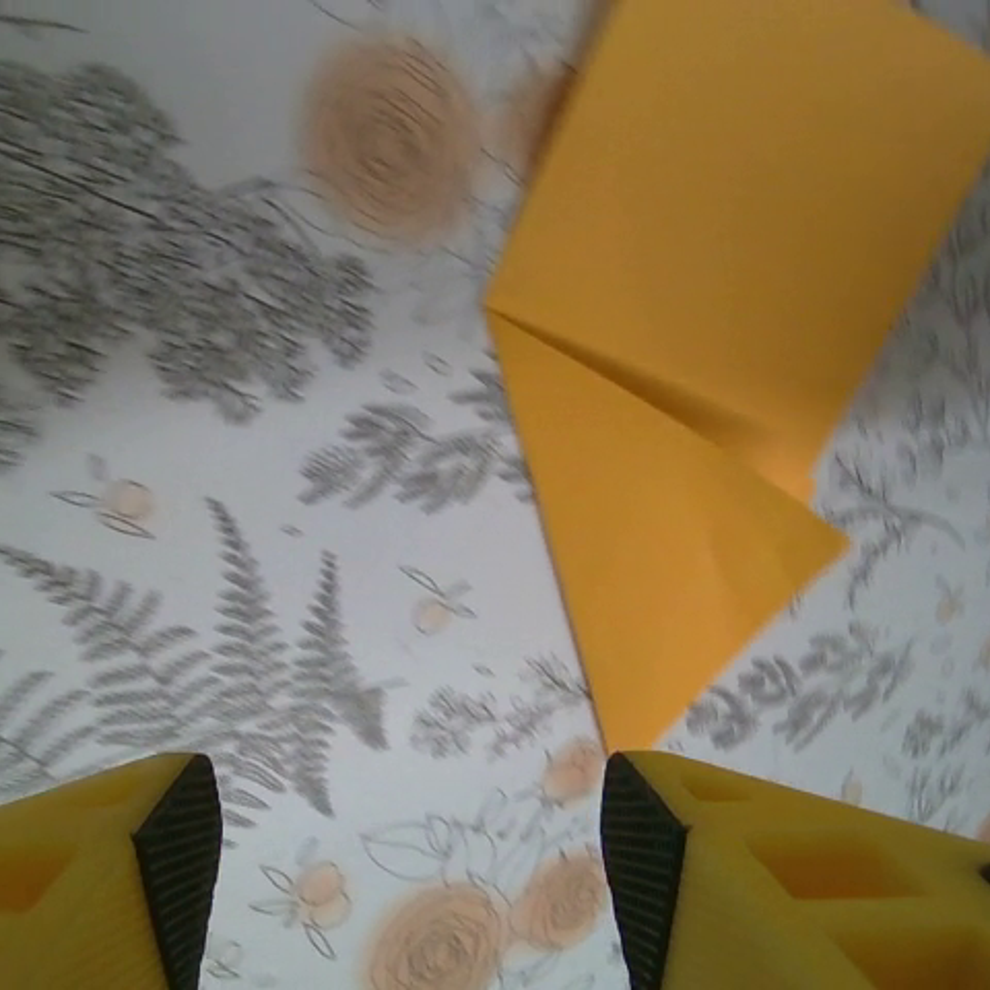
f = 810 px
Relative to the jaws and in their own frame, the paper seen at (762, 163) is 8 centimetres to the right, 6 centimetres up and 13 centimetres forward.
